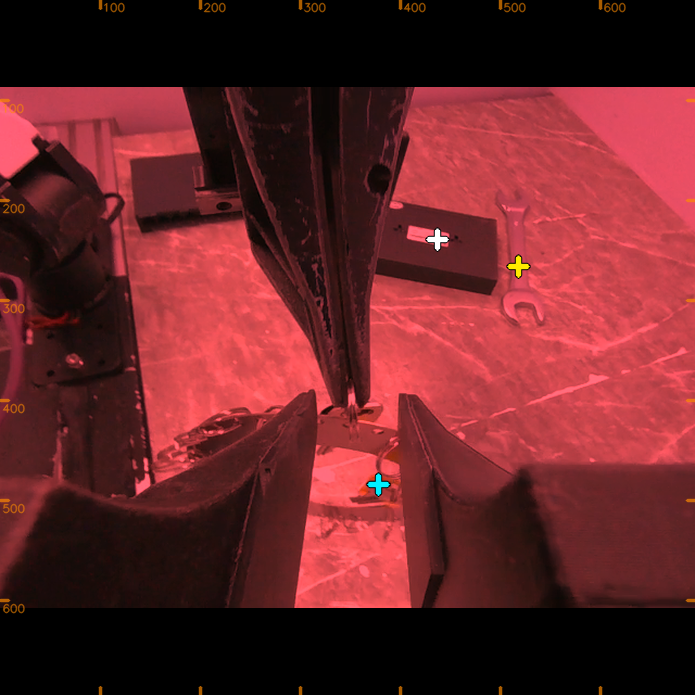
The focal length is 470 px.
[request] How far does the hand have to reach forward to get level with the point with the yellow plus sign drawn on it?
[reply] Approx. 13.4 in.
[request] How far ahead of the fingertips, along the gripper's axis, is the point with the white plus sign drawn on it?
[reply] Approx. 13.7 in.
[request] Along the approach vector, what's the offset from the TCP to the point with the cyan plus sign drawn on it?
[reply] Approx. 3.1 in.
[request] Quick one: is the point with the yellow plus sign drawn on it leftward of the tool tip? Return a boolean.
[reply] False
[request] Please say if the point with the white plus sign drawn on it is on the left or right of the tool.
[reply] Right.
